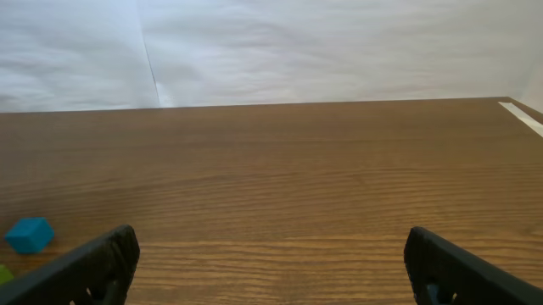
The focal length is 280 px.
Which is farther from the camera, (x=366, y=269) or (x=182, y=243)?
(x=182, y=243)

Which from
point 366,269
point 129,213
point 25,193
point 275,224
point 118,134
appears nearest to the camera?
point 366,269

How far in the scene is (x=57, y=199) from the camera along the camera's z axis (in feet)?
1.265

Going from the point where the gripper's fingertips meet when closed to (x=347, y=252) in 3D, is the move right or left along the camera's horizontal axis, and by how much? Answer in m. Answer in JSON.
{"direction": "right", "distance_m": 0.082}

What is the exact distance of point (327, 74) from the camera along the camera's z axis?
61.6cm

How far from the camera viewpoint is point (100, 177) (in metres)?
0.427

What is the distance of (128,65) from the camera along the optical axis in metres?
0.594

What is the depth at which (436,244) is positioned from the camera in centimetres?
8.1

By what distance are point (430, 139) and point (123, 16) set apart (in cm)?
62.4

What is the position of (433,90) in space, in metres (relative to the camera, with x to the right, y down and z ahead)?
(0.378, -0.152, 0.641)

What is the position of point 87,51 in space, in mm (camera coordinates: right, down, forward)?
(-381, -218, 575)

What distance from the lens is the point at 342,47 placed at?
1.909 ft

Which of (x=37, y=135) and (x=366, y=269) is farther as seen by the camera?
(x=37, y=135)

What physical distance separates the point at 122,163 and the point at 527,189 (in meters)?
0.600

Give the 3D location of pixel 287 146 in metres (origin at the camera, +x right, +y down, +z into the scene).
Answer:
(0.030, -0.015, 0.487)

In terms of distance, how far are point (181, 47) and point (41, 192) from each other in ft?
1.183

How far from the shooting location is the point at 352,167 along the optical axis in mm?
428

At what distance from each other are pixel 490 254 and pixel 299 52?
18.52 inches

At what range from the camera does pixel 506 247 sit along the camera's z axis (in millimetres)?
295

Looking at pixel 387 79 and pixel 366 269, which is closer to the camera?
pixel 366 269

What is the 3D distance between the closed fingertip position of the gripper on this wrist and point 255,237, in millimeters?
228

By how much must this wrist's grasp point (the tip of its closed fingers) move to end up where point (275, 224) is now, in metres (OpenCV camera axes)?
(0.006, 0.053, 0.234)

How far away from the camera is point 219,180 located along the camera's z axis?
41.3 cm

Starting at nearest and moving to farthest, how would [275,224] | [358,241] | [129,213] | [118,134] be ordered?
[358,241]
[275,224]
[129,213]
[118,134]

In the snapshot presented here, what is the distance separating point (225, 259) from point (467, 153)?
16.47 inches

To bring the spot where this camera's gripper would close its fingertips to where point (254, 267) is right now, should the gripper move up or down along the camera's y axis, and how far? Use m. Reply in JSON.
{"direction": "down", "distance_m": 0.085}

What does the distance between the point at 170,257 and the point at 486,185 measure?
42.3 cm
